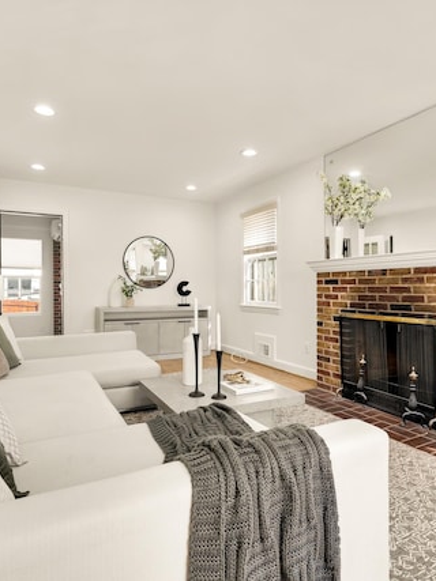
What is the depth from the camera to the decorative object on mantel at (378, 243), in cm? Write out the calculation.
Edge pixels: (363, 245), (393, 244)
Real span across the line of sight ≈ 26.8 cm
Span in the image = √((393 - 363)² + (245 - 244)²) = 30 px
Focal length ≈ 390 px
Distance from the camera = focal length · real span / span in the image = 390 · 26.8 / 30 = 348.4 cm
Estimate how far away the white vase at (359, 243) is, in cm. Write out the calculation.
Edge pixels: (362, 227), (358, 256)
Real span across the line of sight ≈ 27.7 cm
Span in the image = √((362 - 358)² + (256 - 227)²) = 29 px
Distance from the camera = focal length · real span / span in the image = 390 · 27.7 / 29 = 372.5 cm
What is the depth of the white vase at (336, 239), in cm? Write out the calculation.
Edge pixels: (338, 224), (337, 259)
Real span across the line of sight ≈ 32.7 cm
Span in the image = √((338 - 337)² + (259 - 224)²) = 35 px
Distance from the camera = focal length · real span / span in the image = 390 · 32.7 / 35 = 364.4 cm
